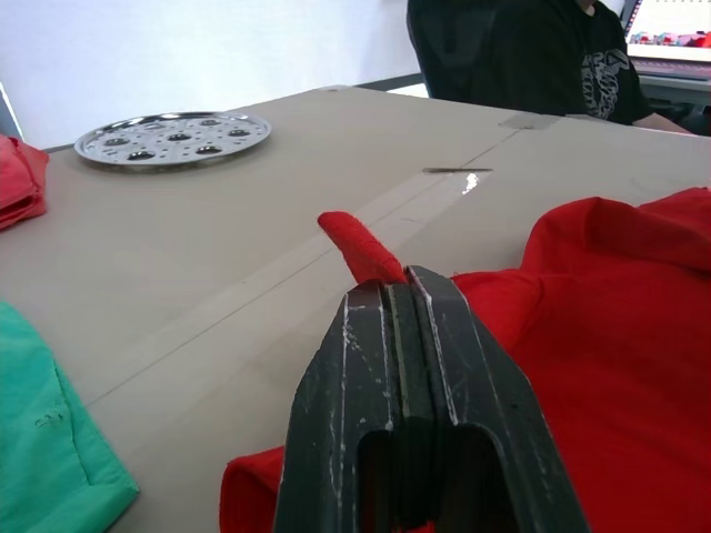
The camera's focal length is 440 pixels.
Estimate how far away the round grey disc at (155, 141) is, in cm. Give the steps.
Actual size: about 21.5 cm
Endpoints: (77, 153), (270, 125)
Apparent size = sqrt((270 - 77)^2 + (153 - 125)^2) = 195 px
Depth = focal length * actual size / apparent size = 440 * 21.5 / 195 = 48.5 cm
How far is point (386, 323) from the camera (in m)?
0.072
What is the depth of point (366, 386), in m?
0.061
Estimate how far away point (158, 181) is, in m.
0.422
